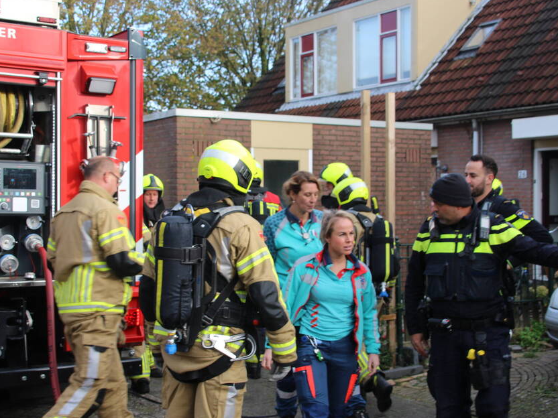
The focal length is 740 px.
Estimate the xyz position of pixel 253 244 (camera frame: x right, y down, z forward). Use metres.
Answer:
(-0.13, 0.18, 3.69)

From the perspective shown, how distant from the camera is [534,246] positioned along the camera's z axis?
14.6 ft

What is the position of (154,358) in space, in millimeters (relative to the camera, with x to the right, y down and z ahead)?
(-1327, 1599, 7907)

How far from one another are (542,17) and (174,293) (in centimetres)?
1353

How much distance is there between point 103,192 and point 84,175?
0.67 ft

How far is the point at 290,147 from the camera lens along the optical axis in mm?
11577

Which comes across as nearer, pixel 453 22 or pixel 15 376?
pixel 15 376

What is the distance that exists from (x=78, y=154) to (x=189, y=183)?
5.28 meters

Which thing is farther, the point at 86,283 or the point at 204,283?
the point at 86,283

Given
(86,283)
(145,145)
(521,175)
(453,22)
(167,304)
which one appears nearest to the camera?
(167,304)

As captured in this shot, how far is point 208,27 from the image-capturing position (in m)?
25.4

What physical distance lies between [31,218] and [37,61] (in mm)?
1104

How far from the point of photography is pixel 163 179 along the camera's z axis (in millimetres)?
10892

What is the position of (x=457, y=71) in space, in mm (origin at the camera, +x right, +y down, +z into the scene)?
(3754, -2894, 15533)

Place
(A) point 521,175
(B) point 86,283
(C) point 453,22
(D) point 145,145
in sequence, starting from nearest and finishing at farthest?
1. (B) point 86,283
2. (D) point 145,145
3. (A) point 521,175
4. (C) point 453,22

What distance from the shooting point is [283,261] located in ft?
18.3

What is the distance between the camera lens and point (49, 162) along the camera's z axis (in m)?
5.38

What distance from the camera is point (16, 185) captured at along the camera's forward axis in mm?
5188

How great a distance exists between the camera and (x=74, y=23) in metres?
18.9

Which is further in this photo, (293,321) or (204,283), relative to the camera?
(293,321)

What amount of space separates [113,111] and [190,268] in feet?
7.79

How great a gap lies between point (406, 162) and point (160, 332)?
31.0 ft

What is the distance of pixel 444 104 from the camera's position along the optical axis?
15024 mm
